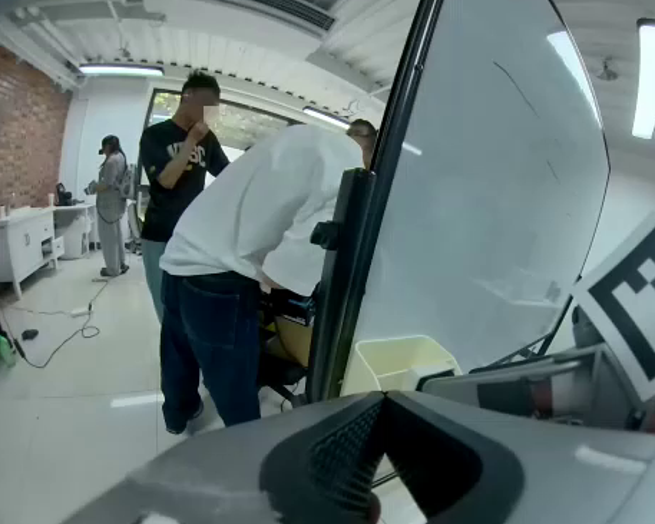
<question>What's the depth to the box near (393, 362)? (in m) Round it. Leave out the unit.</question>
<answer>0.24</answer>
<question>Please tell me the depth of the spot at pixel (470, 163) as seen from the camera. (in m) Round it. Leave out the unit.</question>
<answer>0.20</answer>
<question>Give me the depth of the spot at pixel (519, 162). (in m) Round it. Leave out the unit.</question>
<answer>0.23</answer>
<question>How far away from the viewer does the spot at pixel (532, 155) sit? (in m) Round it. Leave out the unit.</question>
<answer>0.23</answer>
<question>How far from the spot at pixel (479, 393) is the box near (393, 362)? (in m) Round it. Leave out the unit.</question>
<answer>0.15</answer>
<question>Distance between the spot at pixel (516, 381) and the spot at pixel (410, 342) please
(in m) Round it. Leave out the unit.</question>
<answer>0.17</answer>
